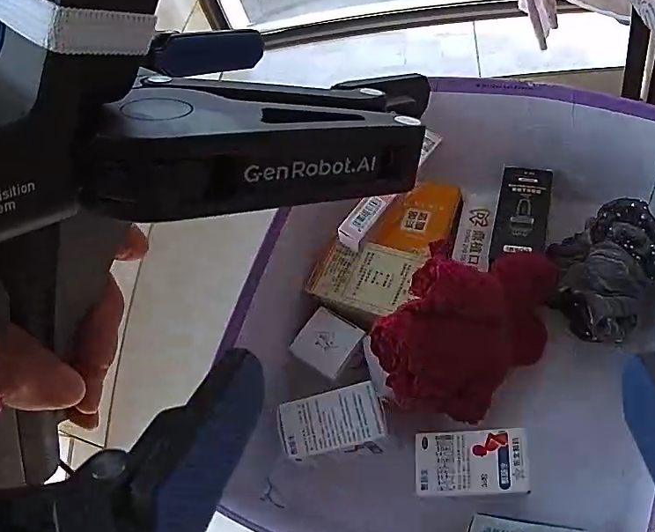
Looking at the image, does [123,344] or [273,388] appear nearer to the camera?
[273,388]

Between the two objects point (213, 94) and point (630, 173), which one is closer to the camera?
point (213, 94)

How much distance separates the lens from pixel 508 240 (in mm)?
356

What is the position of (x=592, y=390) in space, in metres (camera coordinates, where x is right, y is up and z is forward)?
(0.164, -0.083, 0.310)

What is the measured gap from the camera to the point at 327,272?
0.38 m

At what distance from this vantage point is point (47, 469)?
0.16 m

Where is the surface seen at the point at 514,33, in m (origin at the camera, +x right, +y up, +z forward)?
(0.366, 0.471, 0.977)

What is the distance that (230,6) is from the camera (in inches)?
44.86

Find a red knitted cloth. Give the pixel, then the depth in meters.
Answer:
(460,340), 0.294 meters

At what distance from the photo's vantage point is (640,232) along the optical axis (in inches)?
11.64

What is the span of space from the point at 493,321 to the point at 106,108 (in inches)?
9.93

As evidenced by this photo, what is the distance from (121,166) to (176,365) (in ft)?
3.04

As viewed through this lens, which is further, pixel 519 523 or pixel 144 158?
pixel 519 523

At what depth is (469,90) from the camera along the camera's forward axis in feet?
1.14

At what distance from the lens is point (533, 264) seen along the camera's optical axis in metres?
0.32

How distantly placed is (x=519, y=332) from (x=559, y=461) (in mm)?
87

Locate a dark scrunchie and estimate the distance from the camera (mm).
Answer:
(611, 266), 288 mm

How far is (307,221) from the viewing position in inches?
14.20

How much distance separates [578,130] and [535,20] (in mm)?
536
